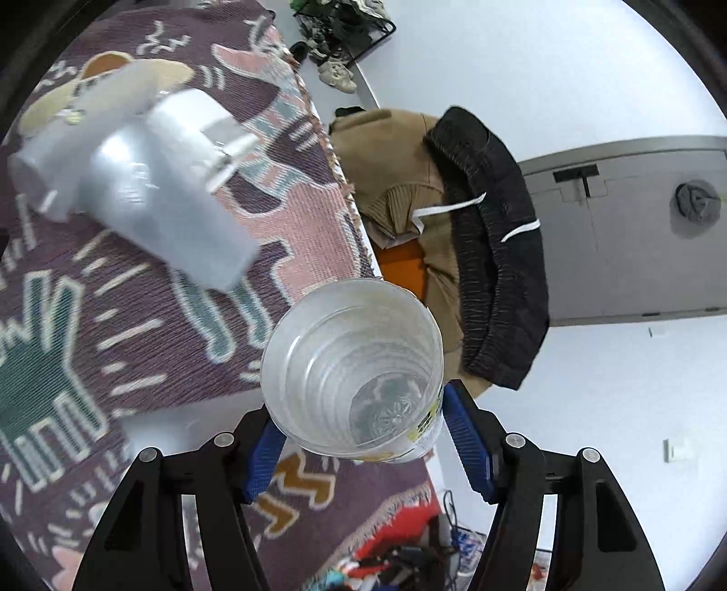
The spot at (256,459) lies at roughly 6.9 cm from the camera.
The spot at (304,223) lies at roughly 27.8 cm from the camera.
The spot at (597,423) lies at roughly 66.4 cm from the camera.
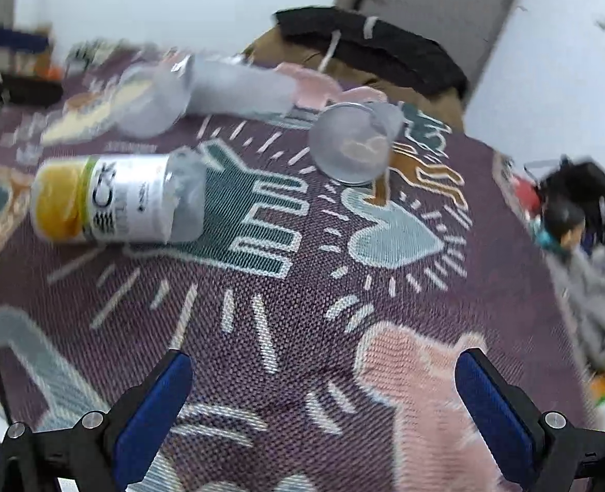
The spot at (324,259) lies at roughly 25.2 cm from the camera.
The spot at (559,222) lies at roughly 31.0 cm from the camera.
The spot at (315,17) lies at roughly 63.3 cm from the camera.
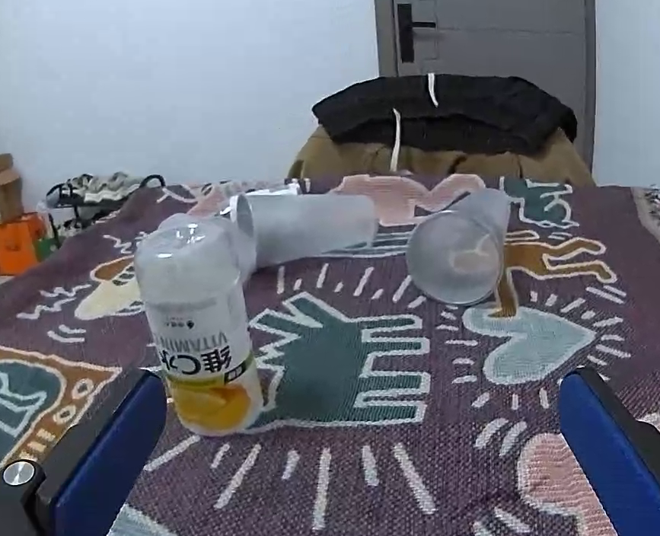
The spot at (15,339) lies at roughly 41.1 cm from the camera.
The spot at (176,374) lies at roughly 27.3 cm from the camera.
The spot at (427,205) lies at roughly 63.3 cm from the camera.
